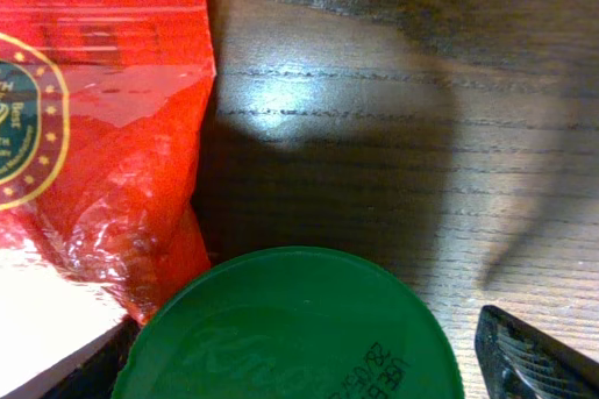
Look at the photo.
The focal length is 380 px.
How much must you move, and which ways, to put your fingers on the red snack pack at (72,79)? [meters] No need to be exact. 0.03 m to the left, 0.07 m up, 0.01 m back.
